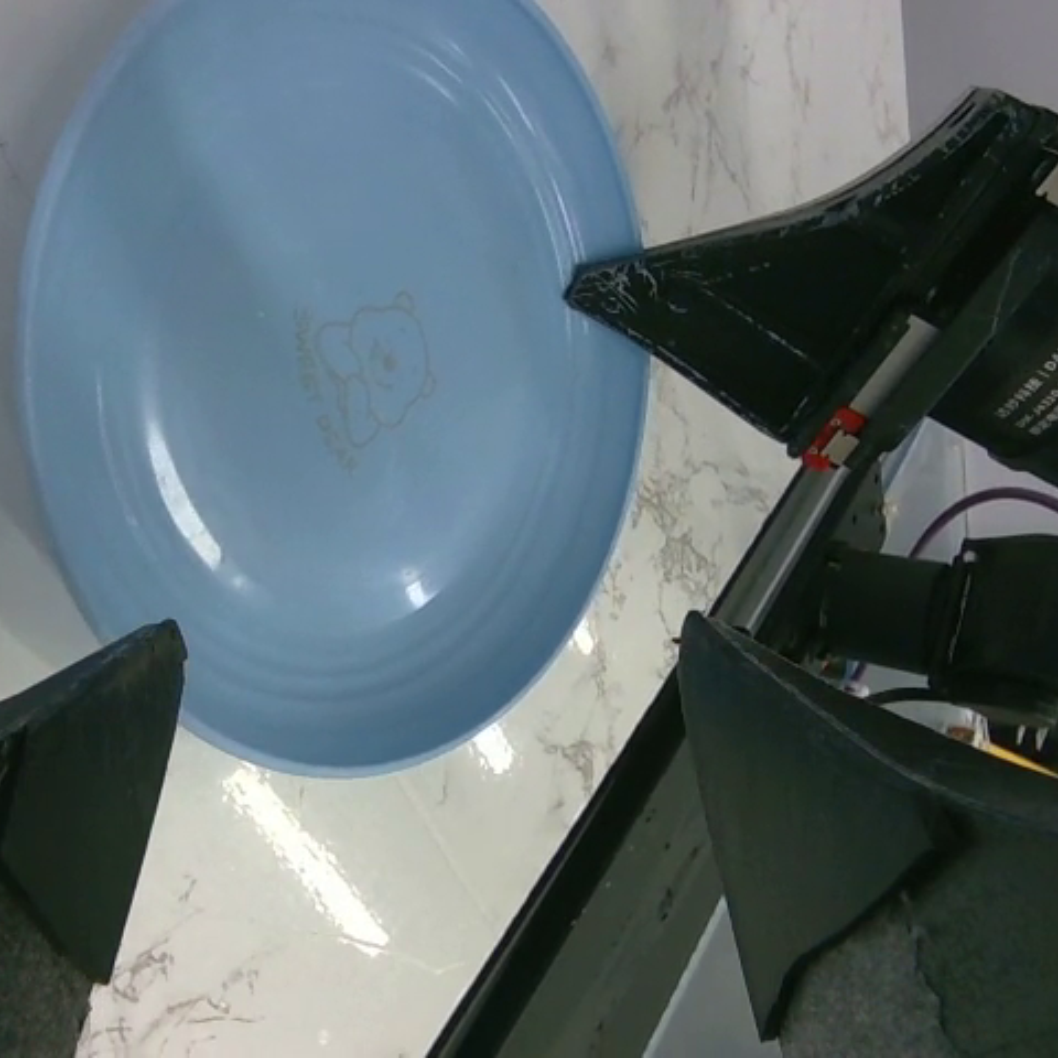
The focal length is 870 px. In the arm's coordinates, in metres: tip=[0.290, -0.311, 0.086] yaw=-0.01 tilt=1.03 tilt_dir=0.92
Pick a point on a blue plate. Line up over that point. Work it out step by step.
Blue plate: pixel (331, 435)
Going straight down, the gripper lands at: (204, 586)
Gap right in the picture ~ 0.038 m
Gap up in the picture ~ 0.034 m
Picture right, in the arm's axes = (cos(yaw), sin(yaw)) = (cos(-0.01), sin(-0.01)) = (1.000, -0.010)
Picture up, in the arm's axes = (-sin(yaw), cos(yaw)) = (0.010, 1.000)
Move = gap right * picture right + gap up * picture up = 0.038 * (1.000, -0.010) + 0.034 * (0.010, 1.000) = (0.038, 0.034) m
New position = tip + move = (0.290, -0.311) + (0.038, 0.034) = (0.328, -0.277) m
Length of the move = sqrt(0.038**2 + 0.034**2) = 0.051 m
Lined up before moving (within 0.02 m)? 0.051 >= 0.02, so no
